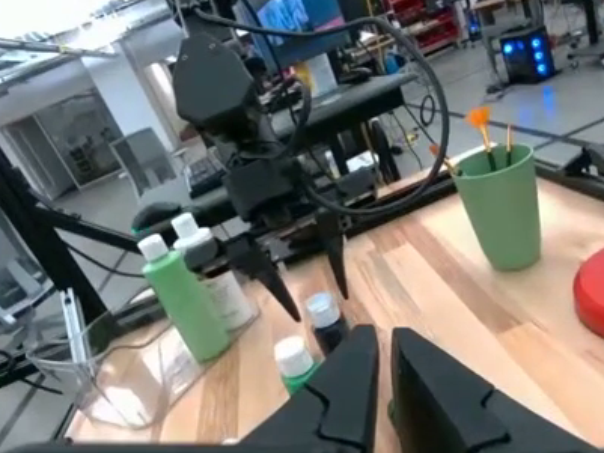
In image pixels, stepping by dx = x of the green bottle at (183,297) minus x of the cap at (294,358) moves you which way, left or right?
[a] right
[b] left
b

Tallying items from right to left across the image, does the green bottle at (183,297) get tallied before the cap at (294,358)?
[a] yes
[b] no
b

